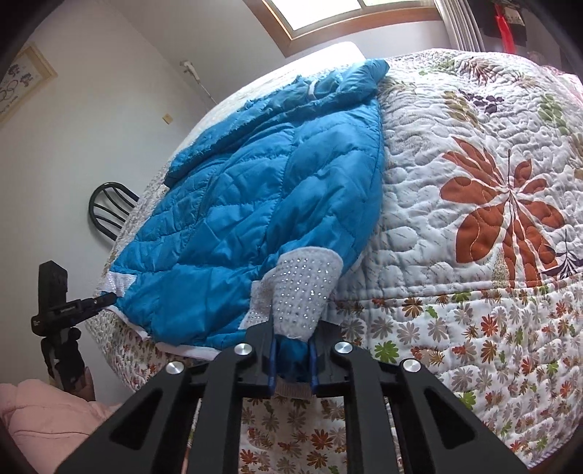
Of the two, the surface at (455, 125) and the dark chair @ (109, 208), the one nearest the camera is the surface at (455, 125).
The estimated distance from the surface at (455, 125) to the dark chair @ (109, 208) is 1538 millimetres.
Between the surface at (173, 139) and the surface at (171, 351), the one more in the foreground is the surface at (171, 351).
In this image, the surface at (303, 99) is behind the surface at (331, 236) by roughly 153 millimetres.
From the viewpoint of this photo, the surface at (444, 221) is 123 millimetres away.
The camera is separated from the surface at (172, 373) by 61 millimetres.
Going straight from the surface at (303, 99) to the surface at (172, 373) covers 331 millimetres.
